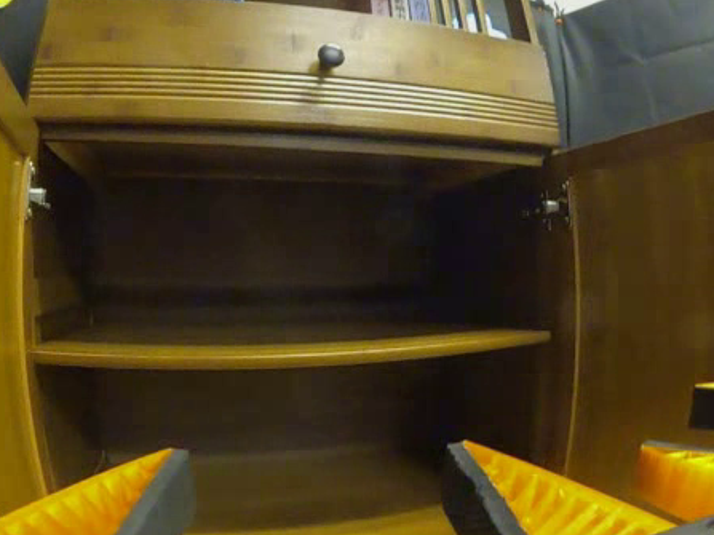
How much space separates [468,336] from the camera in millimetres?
524

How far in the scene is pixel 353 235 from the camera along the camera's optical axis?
0.767 meters

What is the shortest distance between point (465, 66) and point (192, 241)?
46.0cm

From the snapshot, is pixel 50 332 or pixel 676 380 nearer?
pixel 676 380

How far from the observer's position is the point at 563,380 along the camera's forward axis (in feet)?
1.664

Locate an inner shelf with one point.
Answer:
[288,344]

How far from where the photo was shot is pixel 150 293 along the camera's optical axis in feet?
2.278

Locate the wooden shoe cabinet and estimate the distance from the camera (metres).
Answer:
[288, 96], 0.421 metres

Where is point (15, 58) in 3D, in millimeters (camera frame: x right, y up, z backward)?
(-577, 392, -655)

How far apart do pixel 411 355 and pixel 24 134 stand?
392mm

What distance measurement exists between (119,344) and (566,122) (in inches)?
50.80

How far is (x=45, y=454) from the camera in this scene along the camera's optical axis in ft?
1.151

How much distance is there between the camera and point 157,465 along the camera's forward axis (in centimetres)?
13.2

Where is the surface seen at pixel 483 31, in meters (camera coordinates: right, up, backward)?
(0.188, 0.374, -0.640)

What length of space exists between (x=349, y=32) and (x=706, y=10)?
1.065m

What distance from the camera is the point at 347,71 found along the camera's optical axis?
440 millimetres

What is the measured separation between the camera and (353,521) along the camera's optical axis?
579 mm

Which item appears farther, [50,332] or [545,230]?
[545,230]

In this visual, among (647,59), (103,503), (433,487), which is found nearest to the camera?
(103,503)
